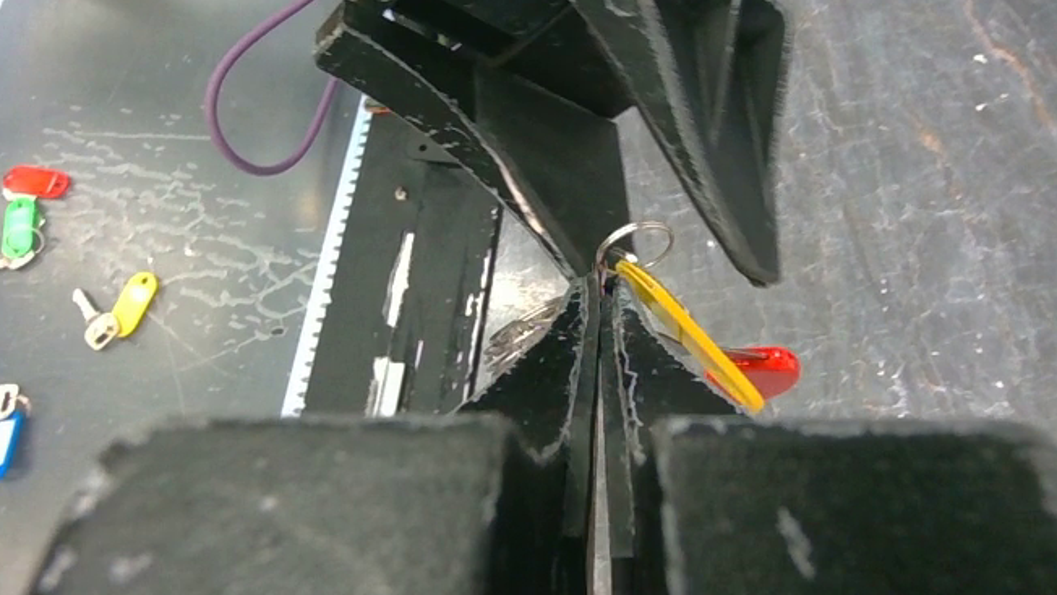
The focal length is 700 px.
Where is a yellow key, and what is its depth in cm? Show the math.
Pixel: (138, 292)
Edge pixels: (119, 327), (149, 273)
Size in the image = √((149 - 119)² + (327 - 273)²) = 62 px
Physical size ≈ 4.2 cm
Depth = focal length × physical size / size in the image = 700 × 4.2 / 62 = 47.4 cm
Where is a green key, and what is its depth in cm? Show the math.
Pixel: (23, 211)
Edge pixels: (17, 257), (24, 198)
Size in the image = √((24 - 17)² + (257 - 198)²) = 59 px
Physical size ≈ 4.7 cm
Depth = focal length × physical size / size in the image = 700 × 4.7 / 59 = 55.8 cm
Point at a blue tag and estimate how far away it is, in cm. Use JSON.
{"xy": [4, 430], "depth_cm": 47.4}
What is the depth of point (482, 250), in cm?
53.0
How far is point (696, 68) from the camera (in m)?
0.185
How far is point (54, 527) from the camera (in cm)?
46.1
